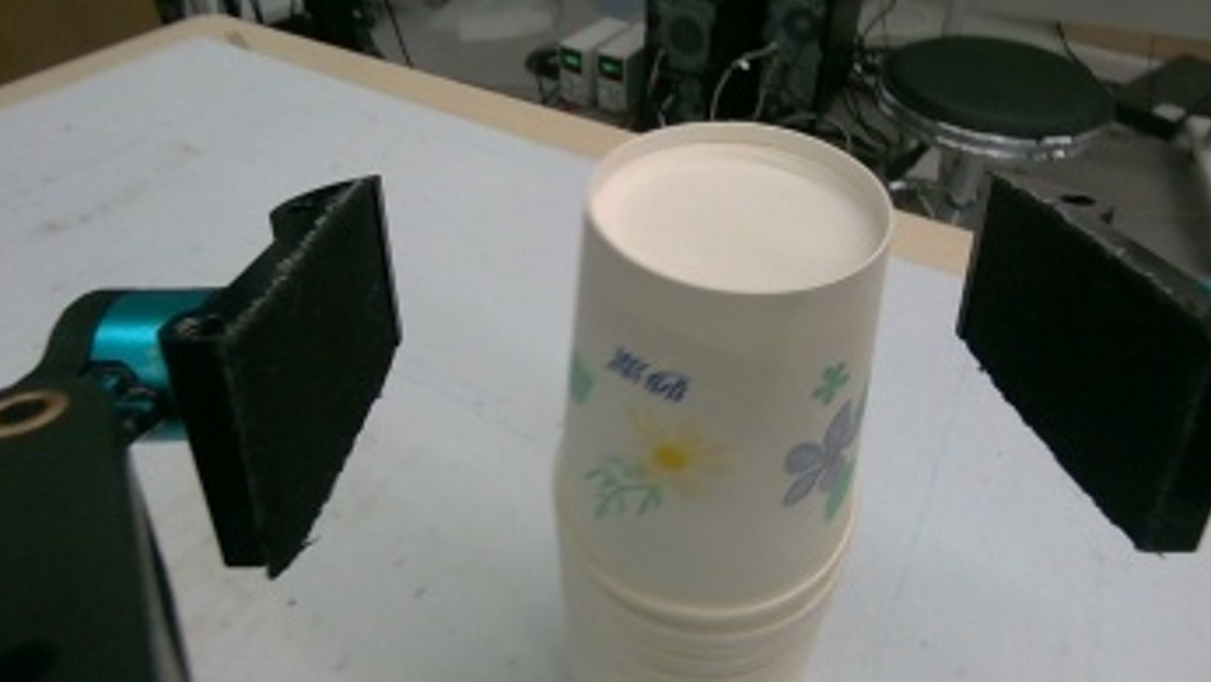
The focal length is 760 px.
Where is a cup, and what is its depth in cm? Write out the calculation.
Location: (740, 215)
Opposite edges: (567, 390), (859, 425)
Size in the image = √((859 − 567)² + (425 − 390)²) = 294 px
Actual size ≈ 5.7 cm
Distance from the camera = focal length × actual size ÷ size in the image = 760 × 5.7 ÷ 294 = 14.7 cm
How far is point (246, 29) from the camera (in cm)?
71.8
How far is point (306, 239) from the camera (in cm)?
8.5
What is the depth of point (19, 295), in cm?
39.3
